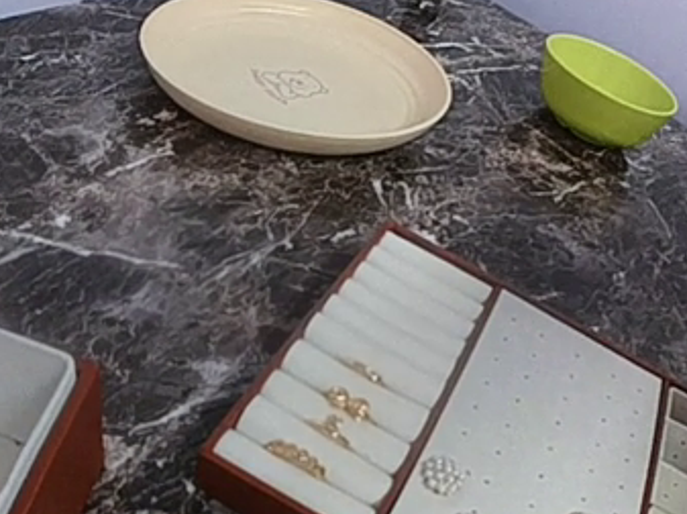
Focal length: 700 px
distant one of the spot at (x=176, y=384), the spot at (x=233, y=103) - the spot at (x=233, y=103)
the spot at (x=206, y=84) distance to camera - 16.4 in
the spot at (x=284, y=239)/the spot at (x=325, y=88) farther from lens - the spot at (x=325, y=88)
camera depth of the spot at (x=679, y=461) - 10.9 in
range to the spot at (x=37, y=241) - 11.6 in
